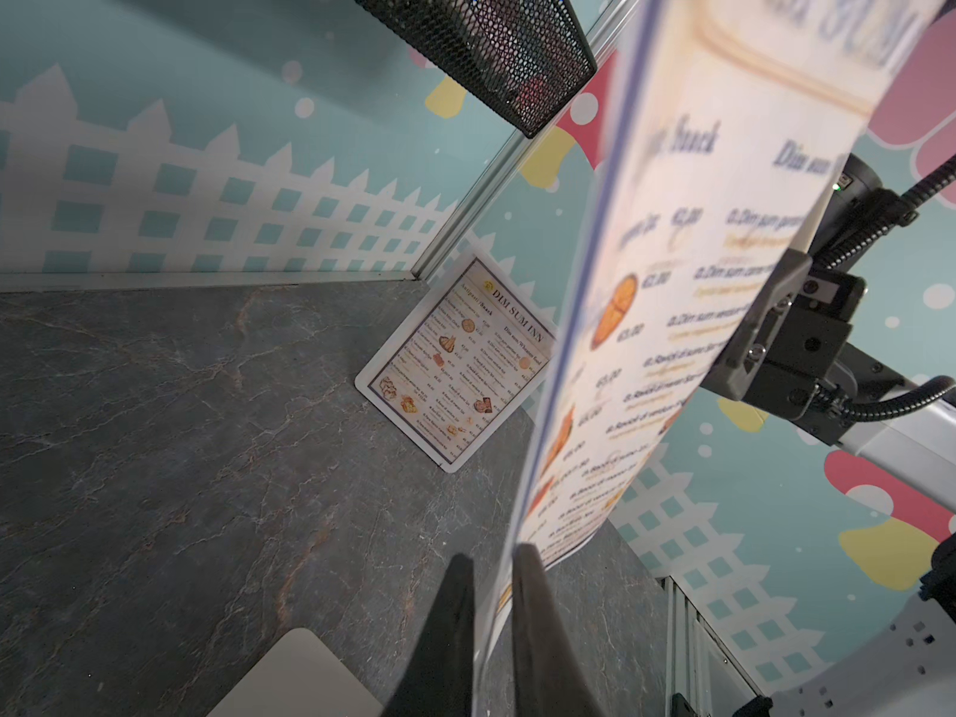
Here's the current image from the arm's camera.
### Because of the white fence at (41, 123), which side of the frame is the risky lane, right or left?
left

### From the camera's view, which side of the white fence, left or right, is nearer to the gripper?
right

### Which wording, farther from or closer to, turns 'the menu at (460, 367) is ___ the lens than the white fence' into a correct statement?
farther from

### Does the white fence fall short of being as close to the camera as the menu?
no

